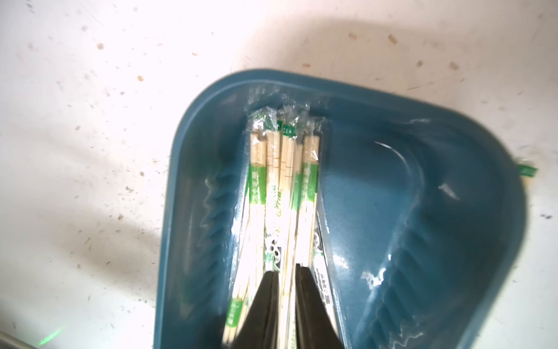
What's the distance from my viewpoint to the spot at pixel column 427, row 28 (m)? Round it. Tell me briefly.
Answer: The depth of the spot at pixel column 427, row 28 is 0.13 m.
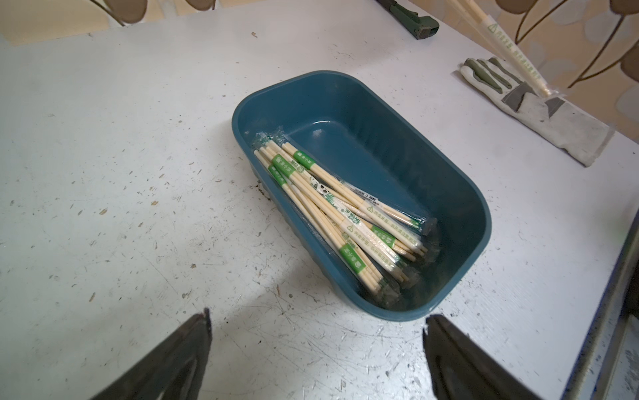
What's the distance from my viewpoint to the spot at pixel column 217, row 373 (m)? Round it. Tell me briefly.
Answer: The depth of the spot at pixel column 217, row 373 is 0.17 m.
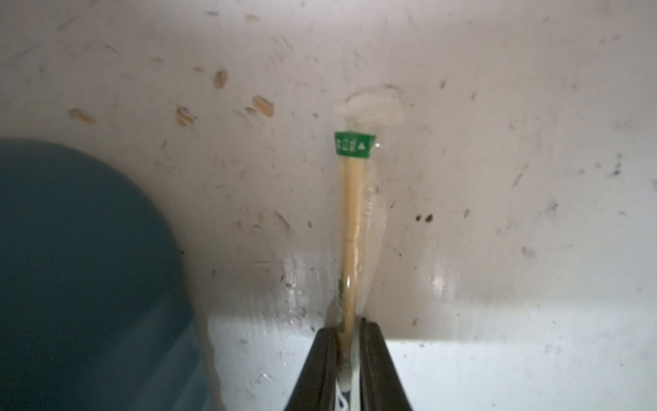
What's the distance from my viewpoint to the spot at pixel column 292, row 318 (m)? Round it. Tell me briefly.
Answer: The depth of the spot at pixel column 292, row 318 is 0.10 m.
